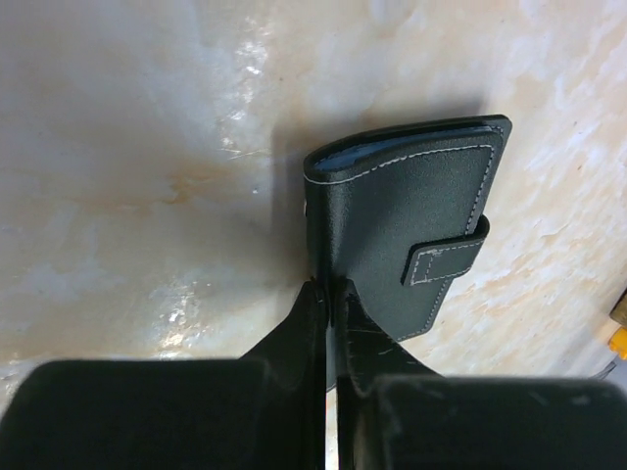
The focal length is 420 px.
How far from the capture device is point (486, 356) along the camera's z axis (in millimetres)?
330

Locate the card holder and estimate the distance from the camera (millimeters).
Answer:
(408, 224), 140 millimeters

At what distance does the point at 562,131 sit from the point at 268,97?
5.97 inches

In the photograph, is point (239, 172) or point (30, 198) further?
point (239, 172)

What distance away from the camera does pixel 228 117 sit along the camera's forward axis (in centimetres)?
10.4

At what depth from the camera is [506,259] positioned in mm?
241

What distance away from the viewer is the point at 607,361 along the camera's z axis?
2.479 feet

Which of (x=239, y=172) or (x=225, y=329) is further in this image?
(x=225, y=329)

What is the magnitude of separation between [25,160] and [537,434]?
9.8 centimetres

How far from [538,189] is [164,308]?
0.605ft

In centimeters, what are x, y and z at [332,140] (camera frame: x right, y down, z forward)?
(0.6, -2.8, 12.4)

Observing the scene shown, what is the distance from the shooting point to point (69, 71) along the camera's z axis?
3.22 inches

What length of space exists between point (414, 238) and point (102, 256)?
96 mm

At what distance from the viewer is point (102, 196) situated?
99 mm

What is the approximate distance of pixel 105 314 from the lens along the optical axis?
119mm

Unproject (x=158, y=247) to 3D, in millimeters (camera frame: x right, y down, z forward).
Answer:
(-41, 3, 115)

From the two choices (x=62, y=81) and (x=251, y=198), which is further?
(x=251, y=198)

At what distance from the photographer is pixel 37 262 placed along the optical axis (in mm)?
101
